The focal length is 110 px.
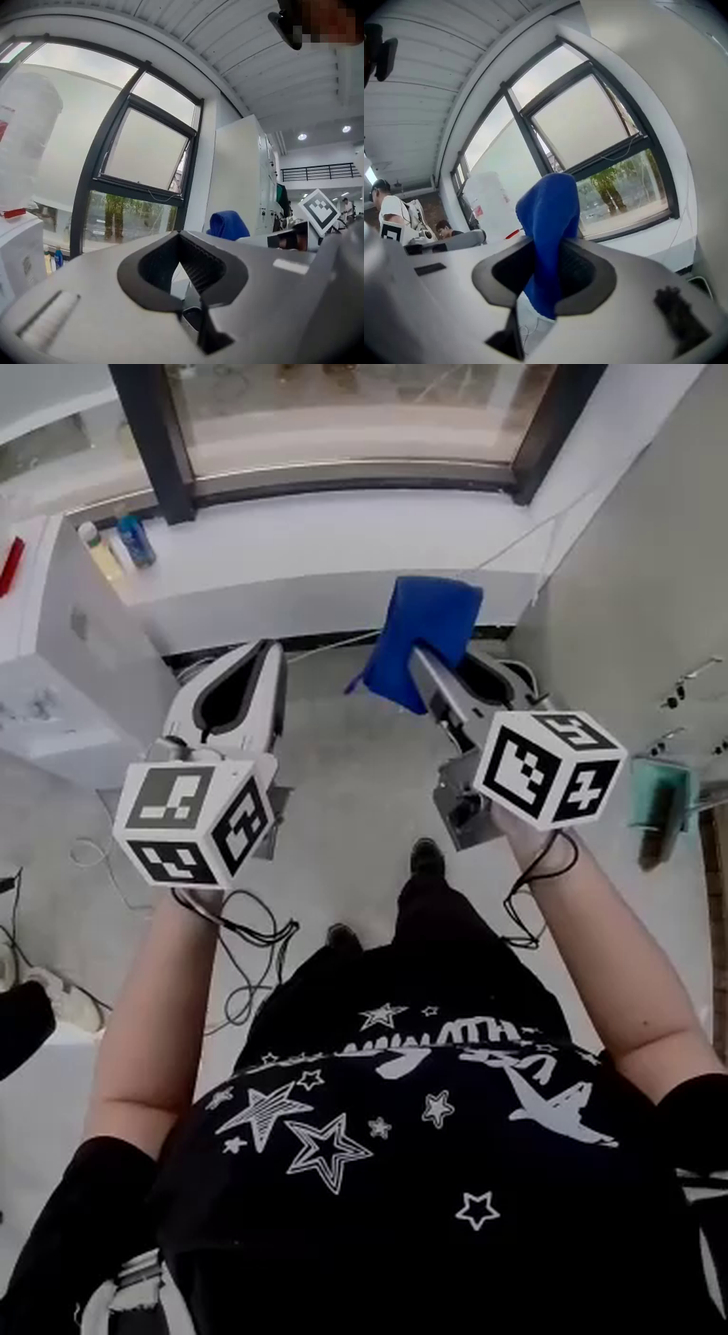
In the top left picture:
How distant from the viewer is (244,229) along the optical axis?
0.172m

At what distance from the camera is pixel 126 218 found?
1.117 meters

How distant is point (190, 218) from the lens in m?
1.020

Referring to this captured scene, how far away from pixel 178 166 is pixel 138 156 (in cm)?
49.7

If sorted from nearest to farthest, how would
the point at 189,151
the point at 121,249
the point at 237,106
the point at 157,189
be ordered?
the point at 121,249 → the point at 157,189 → the point at 189,151 → the point at 237,106

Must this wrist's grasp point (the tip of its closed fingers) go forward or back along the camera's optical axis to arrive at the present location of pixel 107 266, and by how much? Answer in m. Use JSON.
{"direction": "back", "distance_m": 0.066}

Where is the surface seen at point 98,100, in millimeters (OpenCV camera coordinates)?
(-745, -729, 667)

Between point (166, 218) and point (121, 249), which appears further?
point (166, 218)

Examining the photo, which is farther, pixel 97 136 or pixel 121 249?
pixel 97 136

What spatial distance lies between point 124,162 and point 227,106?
1.673 metres

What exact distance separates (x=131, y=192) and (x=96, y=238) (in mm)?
752

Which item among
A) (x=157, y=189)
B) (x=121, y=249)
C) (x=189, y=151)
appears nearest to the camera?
(x=121, y=249)

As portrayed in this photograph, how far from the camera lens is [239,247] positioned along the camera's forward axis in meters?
0.068

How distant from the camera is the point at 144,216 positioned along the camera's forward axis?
4.062ft

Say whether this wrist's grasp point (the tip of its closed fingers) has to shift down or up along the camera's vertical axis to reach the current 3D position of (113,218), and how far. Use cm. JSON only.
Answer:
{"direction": "down", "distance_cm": 35.3}

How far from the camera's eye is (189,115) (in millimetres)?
1371

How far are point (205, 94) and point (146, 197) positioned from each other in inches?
65.60

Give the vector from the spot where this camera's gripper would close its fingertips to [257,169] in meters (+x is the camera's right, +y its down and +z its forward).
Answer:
(0.512, -0.136, 0.536)

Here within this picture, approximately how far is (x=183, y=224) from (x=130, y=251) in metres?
1.069

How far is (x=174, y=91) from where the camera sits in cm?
122.5

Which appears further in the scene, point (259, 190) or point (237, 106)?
point (237, 106)

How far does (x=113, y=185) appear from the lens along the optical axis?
2.389ft

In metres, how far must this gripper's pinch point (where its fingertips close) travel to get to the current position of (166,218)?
1.309

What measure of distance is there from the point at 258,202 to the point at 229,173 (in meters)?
0.312

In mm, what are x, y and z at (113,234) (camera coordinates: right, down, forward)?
(-771, 603, 1019)

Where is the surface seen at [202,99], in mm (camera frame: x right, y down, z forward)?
(330, -1273, 1408)

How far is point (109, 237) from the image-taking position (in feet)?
3.244
